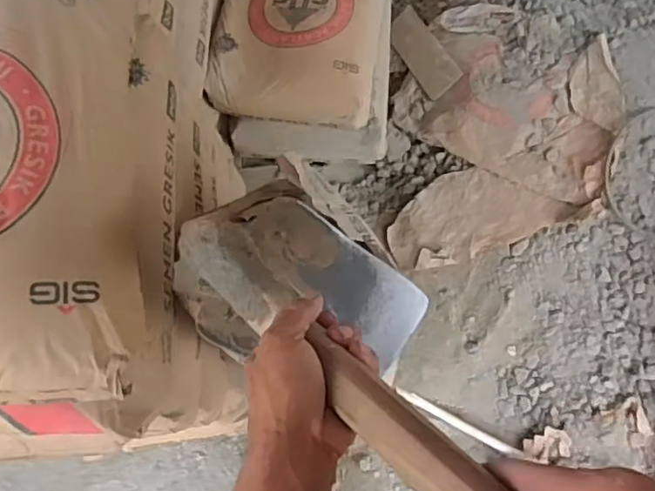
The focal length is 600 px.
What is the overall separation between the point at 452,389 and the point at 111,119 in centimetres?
97.6

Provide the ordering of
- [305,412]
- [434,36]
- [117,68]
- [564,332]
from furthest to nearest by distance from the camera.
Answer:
[434,36] → [564,332] → [117,68] → [305,412]

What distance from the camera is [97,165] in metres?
0.618

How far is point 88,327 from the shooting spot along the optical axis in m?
0.569

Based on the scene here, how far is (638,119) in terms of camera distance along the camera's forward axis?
1.406 m

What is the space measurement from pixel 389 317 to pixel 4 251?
391 millimetres

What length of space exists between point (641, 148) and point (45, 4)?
1.289 m

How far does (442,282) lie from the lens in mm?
1379

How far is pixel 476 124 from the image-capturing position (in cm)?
143.5

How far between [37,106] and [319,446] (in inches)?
18.62

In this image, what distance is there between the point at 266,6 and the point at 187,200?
0.719 m

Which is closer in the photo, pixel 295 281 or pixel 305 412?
pixel 305 412

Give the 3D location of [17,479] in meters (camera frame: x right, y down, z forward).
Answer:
(-0.655, 0.493, 1.275)

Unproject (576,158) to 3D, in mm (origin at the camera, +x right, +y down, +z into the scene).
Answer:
(583, -204, 1394)

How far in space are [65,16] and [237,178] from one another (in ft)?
2.484

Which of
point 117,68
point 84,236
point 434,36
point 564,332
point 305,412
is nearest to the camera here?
point 305,412

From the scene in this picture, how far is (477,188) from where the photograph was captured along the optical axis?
138.5 centimetres

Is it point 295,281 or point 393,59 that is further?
point 393,59

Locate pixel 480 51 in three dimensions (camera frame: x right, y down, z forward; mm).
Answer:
(392, -498, 1516)

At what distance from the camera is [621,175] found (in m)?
1.389

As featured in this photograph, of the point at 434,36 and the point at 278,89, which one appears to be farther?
the point at 434,36

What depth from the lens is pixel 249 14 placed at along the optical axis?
1436mm

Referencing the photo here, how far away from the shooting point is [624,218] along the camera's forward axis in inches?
54.53
